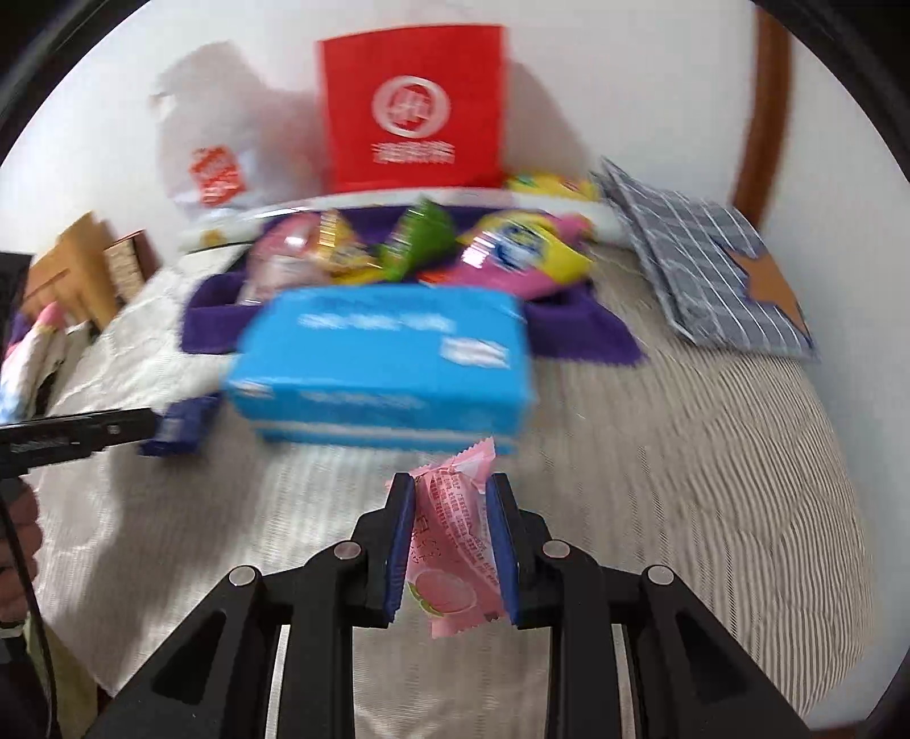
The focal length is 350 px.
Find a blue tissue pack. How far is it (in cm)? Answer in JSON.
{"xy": [381, 353], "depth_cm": 16.2}
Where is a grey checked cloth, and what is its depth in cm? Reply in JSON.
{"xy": [706, 273], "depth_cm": 29.3}
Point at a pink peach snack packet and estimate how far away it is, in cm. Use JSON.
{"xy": [455, 555], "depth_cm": 10.7}
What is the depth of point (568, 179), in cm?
42.6
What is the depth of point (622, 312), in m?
0.290
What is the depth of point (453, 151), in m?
0.356
